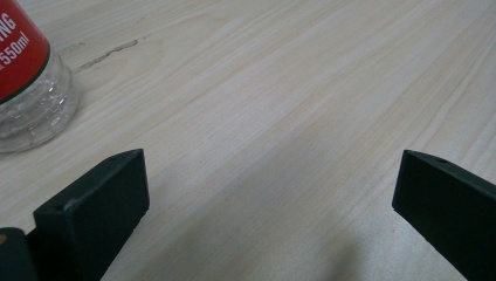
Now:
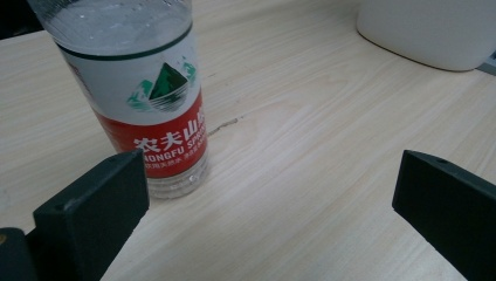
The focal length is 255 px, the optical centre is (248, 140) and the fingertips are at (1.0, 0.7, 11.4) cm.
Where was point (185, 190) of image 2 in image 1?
[39, 138]
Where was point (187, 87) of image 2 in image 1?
out of view
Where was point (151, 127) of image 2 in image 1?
out of view
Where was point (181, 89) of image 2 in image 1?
out of view
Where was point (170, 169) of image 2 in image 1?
out of view
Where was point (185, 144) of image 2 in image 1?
out of view
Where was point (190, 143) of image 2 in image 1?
out of view
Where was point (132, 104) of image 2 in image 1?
out of view
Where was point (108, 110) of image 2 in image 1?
out of view
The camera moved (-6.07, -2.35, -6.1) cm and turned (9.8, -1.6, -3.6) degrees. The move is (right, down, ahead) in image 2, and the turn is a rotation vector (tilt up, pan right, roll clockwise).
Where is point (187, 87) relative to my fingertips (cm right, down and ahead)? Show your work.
In image 1: out of view, so can't triangulate
Estimated depth: about 13.1 cm
Right of the camera = (x - centre x) * depth / focal length = (187 - 248) * 13.1 / 255 = -3.1 cm
Down from the camera = (y - centre y) * depth / focal length = (87 - 140) * 13.1 / 255 = -2.7 cm
Offset = (right, down, depth) - fingertips = (-3.1, -2.7, 13.1) - (1.0, 0.7, 11.4) = (-4.1, -3.4, 1.7) cm
If I closed now, would that point be between the fingertips? no
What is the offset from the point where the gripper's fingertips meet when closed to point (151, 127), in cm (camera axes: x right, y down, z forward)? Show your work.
In image 1: out of view, so can't triangulate
Estimated depth: about 13.2 cm
Right of the camera = (x - centre x) * depth / focal length = (151 - 248) * 13.2 / 255 = -5.0 cm
Down from the camera = (y - centre y) * depth / focal length = (127 - 140) * 13.2 / 255 = -0.7 cm
Offset = (right, down, depth) - fingertips = (-5.0, -0.7, 13.2) - (1.0, 0.7, 11.4) = (-6.0, -1.4, 1.8) cm
If I closed now, would that point be between the fingertips? no
